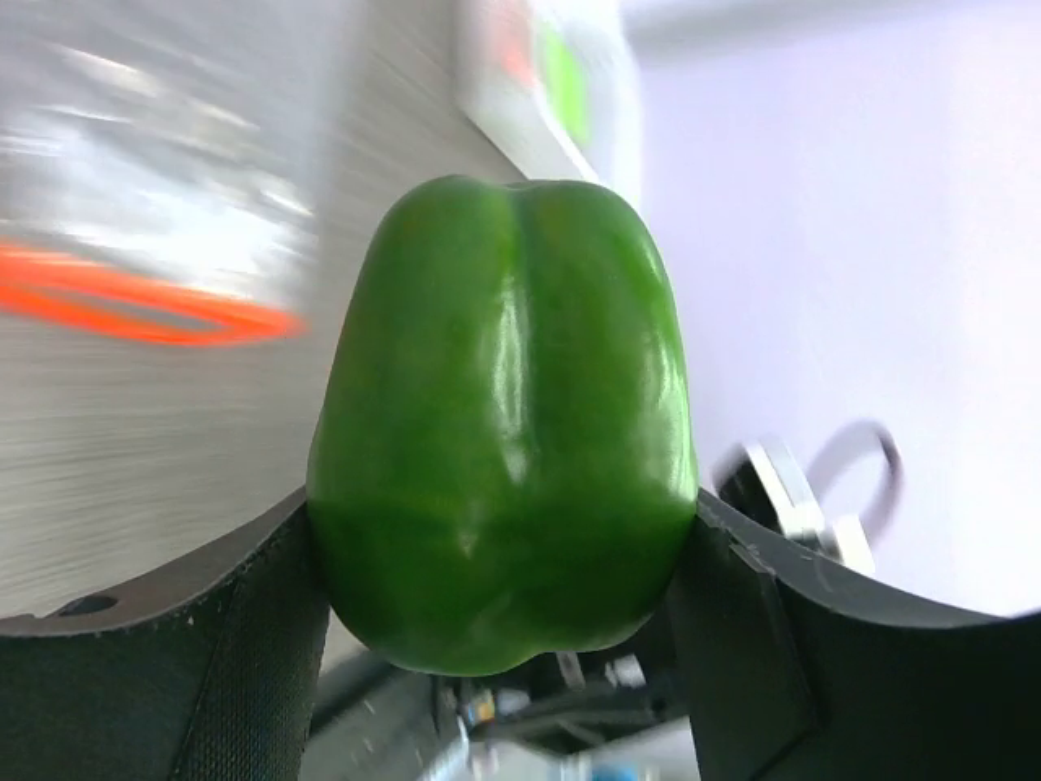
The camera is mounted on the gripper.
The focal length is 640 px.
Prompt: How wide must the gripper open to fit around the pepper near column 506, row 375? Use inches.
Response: About 2.4 inches.

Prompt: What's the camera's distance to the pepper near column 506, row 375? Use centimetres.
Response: About 9.8 centimetres.

